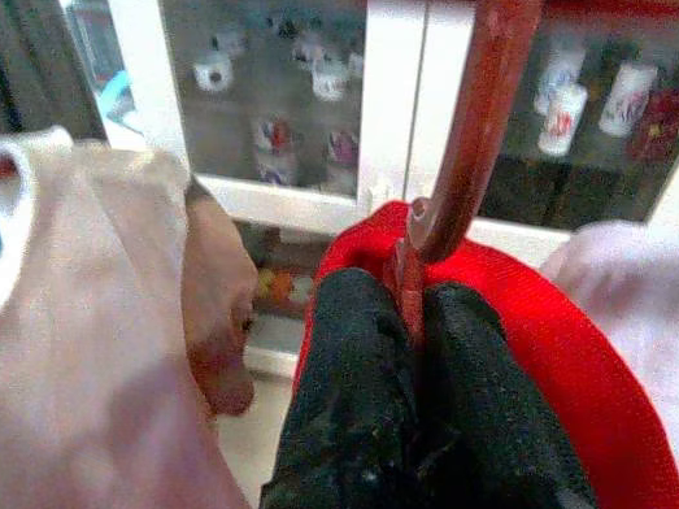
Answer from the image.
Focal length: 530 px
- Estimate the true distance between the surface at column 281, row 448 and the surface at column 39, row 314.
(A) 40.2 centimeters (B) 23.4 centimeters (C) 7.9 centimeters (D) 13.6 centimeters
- B
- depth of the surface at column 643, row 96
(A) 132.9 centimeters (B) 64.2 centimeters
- B
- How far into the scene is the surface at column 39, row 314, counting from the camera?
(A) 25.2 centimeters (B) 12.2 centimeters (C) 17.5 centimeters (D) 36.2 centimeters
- A
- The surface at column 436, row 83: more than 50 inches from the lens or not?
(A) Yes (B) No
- B
